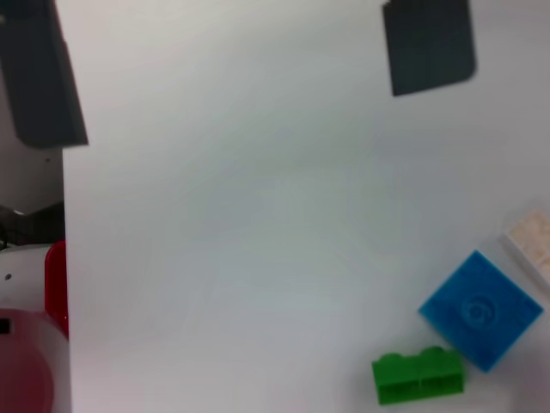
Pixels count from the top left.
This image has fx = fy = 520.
Q: Please report the distance between the lens and the surface at (107,154). In mm, please.
A: 243 millimetres
Q: Say whether the surface at (159,236) sits closer to the lens than the blue block at (480,308) does. Yes or no?
A: no
Q: Of the two, the surface at (508,381) and the surface at (161,200), which is closest to the camera?
A: the surface at (508,381)
Q: depth of the surface at (350,53)
In mm, please.
A: 237 millimetres
Q: Under 390 millimetres from the camera, the surface at (39,374)? Yes or no?
A: no
Q: camera to the surface at (194,25) distance pls
In mm, please.
A: 251 millimetres
